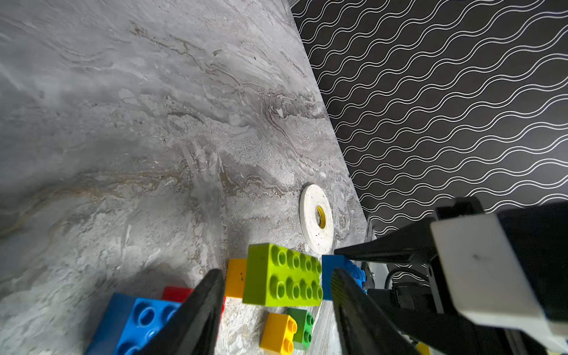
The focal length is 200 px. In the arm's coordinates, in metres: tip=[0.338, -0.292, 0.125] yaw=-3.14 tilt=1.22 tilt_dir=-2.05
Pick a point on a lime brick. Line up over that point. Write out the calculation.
Lime brick: pixel (283, 277)
Going straight down, the gripper lands at: (166, 283)
Error right in the picture ≈ 0.028 m
Error up in the picture ≈ 0.003 m
Picture right, in the arm's axes = (cos(yaw), sin(yaw)) = (cos(-3.14), sin(-3.14)) = (-1.000, -0.002)
Picture up, in the arm's axes = (-sin(yaw), cos(yaw)) = (0.002, -1.000)
Move = error right × picture right + error up × picture up = 0.028 × (-1.000, -0.002) + 0.003 × (0.002, -1.000) = (-0.028, -0.003) m
New position = tip + move = (0.338, -0.292) + (-0.028, -0.003) = (0.310, -0.295) m
Length of the move = √((-0.028)² + (-0.003)²) = 0.028 m
Already lined up (within 0.02 m)? 0.028 ≥ 0.02, so no
